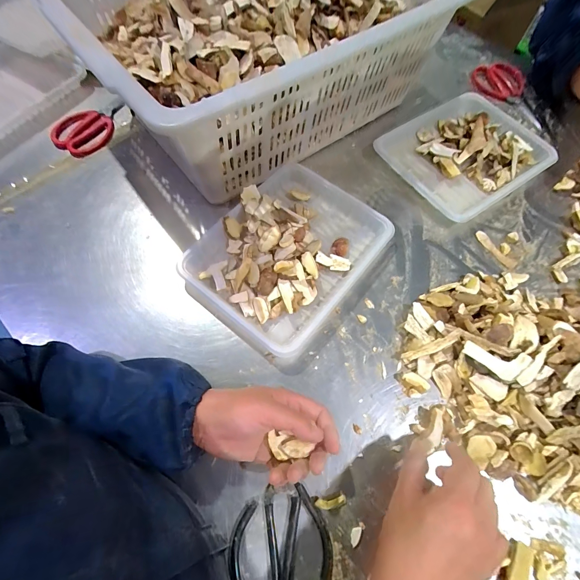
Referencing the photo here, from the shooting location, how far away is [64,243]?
466 mm

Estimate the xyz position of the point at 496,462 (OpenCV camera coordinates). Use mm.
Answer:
(224, 186, 342)

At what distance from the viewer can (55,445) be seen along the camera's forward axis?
0.653ft

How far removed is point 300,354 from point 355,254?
171 millimetres

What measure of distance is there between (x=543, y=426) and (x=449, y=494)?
177 millimetres

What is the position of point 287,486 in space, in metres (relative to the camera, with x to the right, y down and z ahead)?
(-0.003, 0.210, 0.339)

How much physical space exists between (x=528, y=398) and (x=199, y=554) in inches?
14.66

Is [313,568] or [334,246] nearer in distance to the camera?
[313,568]

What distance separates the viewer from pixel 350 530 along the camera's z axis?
33.0cm

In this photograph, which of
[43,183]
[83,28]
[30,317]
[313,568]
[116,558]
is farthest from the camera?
[43,183]

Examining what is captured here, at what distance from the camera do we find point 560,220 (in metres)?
0.52

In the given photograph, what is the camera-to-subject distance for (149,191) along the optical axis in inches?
20.20

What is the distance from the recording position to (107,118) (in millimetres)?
570

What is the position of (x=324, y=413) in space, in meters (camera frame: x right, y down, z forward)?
(0.035, 0.128, 0.326)

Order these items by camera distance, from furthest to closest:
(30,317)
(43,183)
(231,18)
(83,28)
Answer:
1. (43,183)
2. (231,18)
3. (30,317)
4. (83,28)

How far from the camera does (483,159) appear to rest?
535mm

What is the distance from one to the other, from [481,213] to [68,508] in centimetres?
60.3

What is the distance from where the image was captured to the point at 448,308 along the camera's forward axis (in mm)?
428

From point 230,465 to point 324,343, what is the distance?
0.18 meters

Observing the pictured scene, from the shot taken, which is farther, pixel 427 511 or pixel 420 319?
pixel 420 319

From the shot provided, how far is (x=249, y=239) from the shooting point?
458 mm

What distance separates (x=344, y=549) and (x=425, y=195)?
0.50m

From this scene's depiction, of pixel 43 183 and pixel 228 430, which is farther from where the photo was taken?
pixel 43 183
